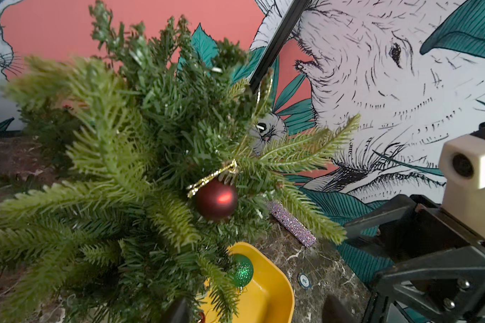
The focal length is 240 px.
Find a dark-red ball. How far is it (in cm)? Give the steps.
Pixel: (216, 197)
Edge pixels: (206, 184), (228, 216)
Size in pixels = √((228 - 206)² + (216 - 184)²) = 39 px
Real size ≈ 2.3 cm
Distance from the camera = focal length · real size / size in pixels = 240 · 2.3 / 39 = 14.2 cm
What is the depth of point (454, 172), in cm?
18.1
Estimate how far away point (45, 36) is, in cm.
40.9
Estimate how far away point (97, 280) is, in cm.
20.3
